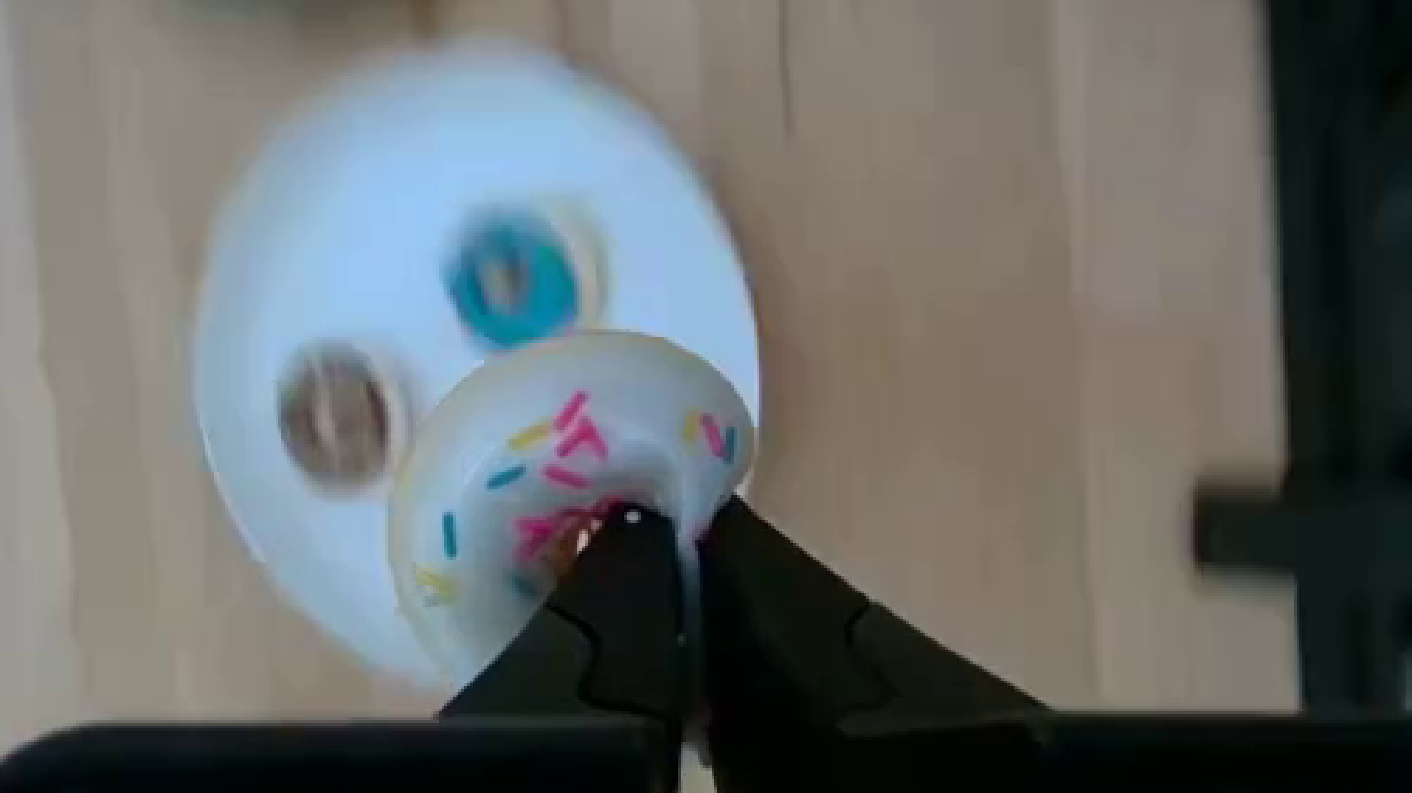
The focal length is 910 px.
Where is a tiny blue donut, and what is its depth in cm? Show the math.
Position in the image: (521, 276)
Edge pixels: (454, 299), (579, 257)
Size in pixels = √((579 − 454)² + (299 − 257)²) = 132 px
Actual size ≈ 4.2 cm
Depth = focal length × actual size ÷ size in pixels = 910 × 4.2 ÷ 132 = 29.0 cm
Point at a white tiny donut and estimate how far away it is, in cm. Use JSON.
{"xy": [594, 420], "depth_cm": 10.0}
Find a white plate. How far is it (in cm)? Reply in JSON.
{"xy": [471, 127], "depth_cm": 28.8}
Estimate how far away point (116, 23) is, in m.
0.346
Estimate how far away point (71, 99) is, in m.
0.357
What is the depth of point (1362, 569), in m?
0.225
